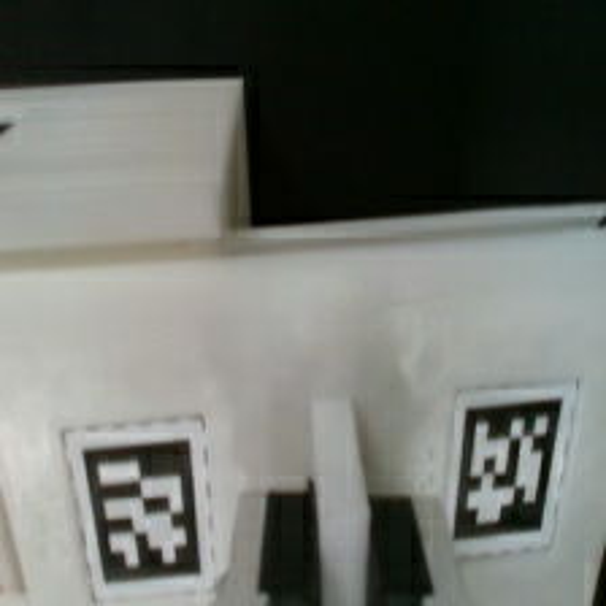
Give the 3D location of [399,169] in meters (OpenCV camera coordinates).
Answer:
(0.028, -0.022, 0.129)

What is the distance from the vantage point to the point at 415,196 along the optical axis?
0.432ft

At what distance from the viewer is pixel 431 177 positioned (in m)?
0.130

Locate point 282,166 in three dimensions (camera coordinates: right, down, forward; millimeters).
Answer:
(-7, -22, 127)

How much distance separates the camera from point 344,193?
0.130m

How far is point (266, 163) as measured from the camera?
4.97 inches

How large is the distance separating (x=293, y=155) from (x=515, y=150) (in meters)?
0.067

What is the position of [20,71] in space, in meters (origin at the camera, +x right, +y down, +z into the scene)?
(-0.078, -0.035, 0.116)

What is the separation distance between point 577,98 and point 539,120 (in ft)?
0.037

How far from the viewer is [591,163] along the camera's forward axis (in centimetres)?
13.2

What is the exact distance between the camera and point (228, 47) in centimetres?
11.7

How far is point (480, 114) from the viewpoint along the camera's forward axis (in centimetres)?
12.6

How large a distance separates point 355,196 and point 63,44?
84 millimetres

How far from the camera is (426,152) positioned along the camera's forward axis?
12.8cm

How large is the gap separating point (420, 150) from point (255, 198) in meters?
0.050

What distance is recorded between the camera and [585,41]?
0.401 feet
